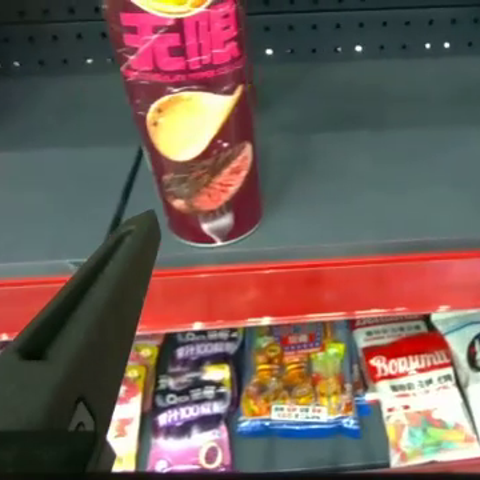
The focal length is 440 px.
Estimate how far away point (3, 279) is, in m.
0.269
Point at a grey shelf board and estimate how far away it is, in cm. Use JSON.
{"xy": [3, 202], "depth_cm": 31.4}
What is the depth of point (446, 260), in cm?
27.2
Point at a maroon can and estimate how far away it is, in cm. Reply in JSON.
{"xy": [178, 42], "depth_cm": 19.2}
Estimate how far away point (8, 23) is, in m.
0.455
